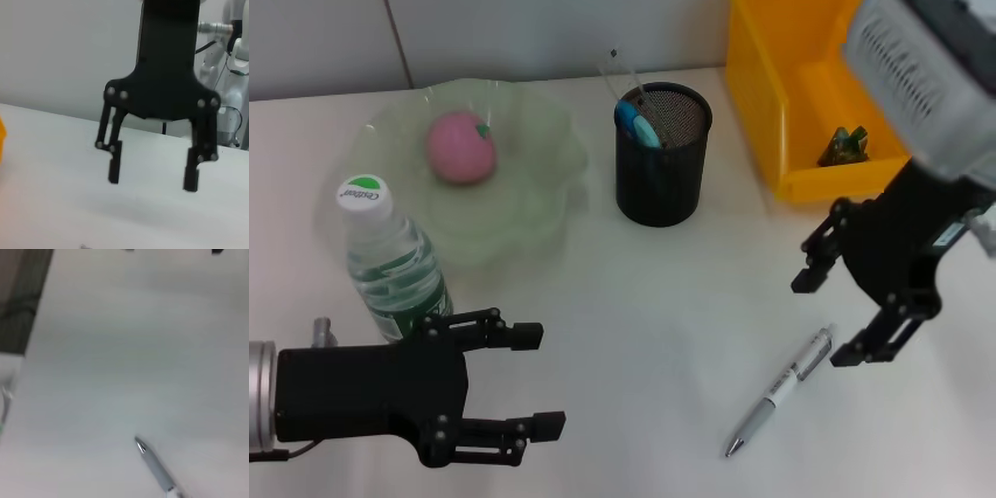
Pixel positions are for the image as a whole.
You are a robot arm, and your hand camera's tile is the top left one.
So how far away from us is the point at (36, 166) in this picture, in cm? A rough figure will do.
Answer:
61 cm
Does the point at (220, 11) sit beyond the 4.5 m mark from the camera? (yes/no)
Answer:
no
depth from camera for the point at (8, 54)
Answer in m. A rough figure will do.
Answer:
0.85 m
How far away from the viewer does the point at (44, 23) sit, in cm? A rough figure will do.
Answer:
82 cm
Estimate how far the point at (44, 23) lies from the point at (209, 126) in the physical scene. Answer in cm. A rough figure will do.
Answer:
52 cm
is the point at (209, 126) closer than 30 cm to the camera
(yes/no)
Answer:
no
